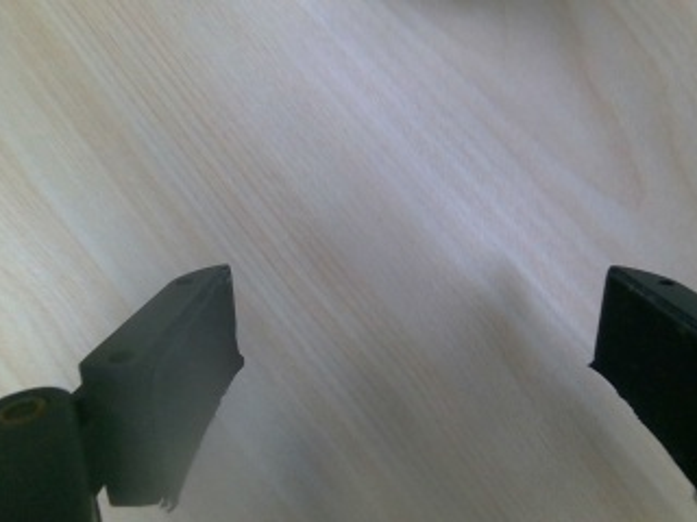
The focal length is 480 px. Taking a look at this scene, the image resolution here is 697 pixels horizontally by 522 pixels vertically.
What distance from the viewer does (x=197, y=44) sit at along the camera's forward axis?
138 millimetres

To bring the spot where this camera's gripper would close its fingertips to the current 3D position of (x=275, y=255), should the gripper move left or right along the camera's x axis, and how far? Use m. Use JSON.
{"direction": "left", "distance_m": 0.036}

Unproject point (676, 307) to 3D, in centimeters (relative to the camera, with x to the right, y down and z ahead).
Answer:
(5.4, 0.8, 7.4)

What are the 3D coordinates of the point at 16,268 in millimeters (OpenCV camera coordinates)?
(-97, 2, 143)

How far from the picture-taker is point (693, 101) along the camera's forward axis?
0.419ft

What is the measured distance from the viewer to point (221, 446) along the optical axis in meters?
0.140

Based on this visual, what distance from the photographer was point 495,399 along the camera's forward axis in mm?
134

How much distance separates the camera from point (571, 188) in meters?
0.131

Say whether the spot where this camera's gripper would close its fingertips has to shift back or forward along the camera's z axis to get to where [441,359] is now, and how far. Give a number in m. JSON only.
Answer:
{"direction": "forward", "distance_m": 0.023}

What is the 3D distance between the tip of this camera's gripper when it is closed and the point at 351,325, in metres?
0.031

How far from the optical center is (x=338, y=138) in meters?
0.135

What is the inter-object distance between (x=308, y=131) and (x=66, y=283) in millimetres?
83

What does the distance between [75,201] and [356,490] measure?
11.7 centimetres

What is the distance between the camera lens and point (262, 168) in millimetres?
137

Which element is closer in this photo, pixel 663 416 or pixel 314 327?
pixel 663 416

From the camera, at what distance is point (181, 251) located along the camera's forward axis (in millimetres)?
139

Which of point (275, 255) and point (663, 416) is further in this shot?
point (275, 255)

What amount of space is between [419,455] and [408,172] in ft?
0.268

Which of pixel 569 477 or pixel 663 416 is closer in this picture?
pixel 663 416

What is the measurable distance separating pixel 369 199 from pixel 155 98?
6.8 cm

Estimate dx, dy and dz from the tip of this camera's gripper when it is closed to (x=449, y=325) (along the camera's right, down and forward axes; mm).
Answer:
(14, 12, 22)

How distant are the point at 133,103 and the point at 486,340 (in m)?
0.122

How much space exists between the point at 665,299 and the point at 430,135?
77 millimetres

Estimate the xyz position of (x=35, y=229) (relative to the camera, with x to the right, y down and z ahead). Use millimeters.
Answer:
(-91, -9, 142)

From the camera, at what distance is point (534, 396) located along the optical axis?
0.133m
